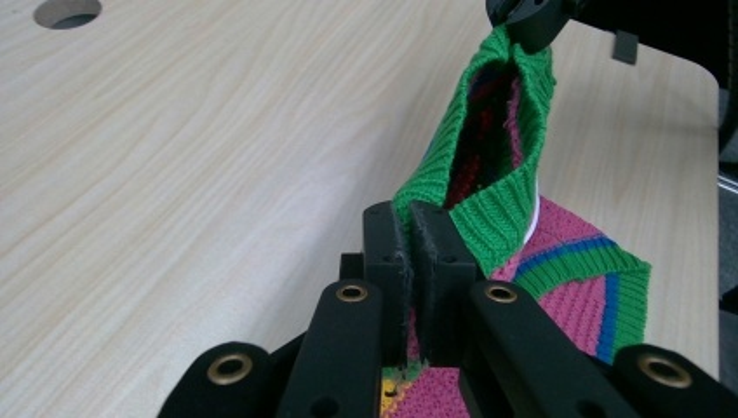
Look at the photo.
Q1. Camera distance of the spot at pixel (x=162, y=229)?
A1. 8.6 in

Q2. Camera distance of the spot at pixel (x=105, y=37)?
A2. 11.7 in

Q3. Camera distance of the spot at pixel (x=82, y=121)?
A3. 10.0 in

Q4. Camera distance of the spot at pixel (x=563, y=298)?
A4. 8.4 in

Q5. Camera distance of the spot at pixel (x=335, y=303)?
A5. 2.6 in

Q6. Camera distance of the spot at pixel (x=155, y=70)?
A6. 11.2 in

